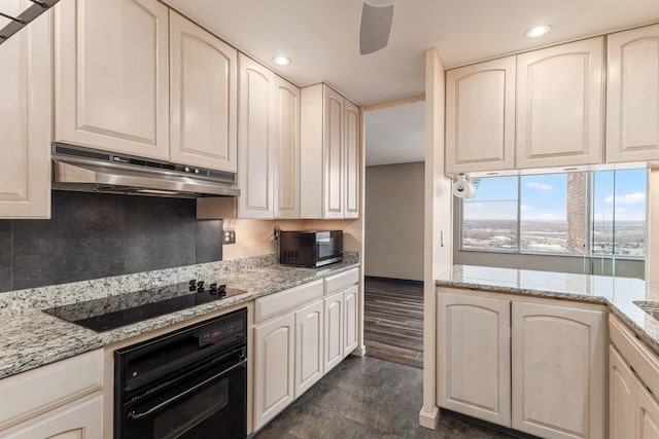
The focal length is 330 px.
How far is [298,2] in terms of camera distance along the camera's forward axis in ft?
5.38

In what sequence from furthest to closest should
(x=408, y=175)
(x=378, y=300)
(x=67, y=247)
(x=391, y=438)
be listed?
(x=408, y=175) > (x=378, y=300) > (x=391, y=438) > (x=67, y=247)

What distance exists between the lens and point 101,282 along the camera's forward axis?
1717mm

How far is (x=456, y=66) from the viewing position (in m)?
2.29

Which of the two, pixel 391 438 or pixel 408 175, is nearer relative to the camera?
pixel 391 438

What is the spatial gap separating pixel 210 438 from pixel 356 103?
2735 mm

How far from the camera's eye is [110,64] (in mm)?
1453

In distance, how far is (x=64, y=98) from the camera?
1312mm

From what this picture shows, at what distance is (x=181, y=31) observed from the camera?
174 centimetres

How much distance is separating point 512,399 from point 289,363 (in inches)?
53.3

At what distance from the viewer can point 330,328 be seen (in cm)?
261

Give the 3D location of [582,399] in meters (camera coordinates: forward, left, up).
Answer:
(1.77, -1.35, -0.96)

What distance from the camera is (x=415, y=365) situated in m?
2.92

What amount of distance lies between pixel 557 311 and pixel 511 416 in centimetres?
70

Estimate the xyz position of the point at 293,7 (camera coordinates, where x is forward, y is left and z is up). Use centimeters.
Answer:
(168, 18, 107)

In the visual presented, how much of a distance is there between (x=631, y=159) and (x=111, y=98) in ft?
8.76

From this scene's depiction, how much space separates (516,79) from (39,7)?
91.5 inches

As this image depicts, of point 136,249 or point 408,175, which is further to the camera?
point 408,175

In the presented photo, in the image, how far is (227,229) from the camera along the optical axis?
2471 mm

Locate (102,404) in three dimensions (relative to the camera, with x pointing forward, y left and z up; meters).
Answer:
(1.22, 0.84, -0.69)

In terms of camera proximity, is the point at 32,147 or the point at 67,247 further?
the point at 67,247

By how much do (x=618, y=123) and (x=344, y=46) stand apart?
64.1 inches

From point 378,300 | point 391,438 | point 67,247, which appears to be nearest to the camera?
point 67,247
